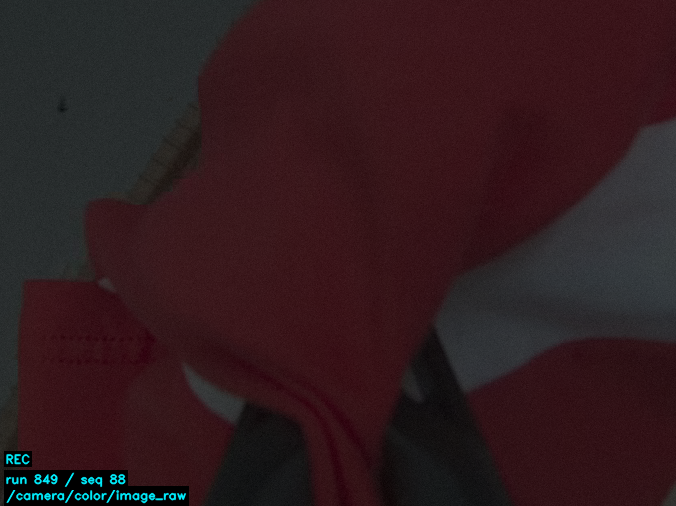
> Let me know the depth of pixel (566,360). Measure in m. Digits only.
0.091
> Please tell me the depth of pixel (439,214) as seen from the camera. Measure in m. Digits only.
0.078
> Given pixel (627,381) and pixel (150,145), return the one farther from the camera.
pixel (150,145)
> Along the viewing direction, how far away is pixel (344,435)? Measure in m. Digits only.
0.074
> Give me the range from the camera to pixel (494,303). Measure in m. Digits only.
0.090
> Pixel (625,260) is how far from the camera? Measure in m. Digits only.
0.086
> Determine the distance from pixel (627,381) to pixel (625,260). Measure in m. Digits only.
0.016
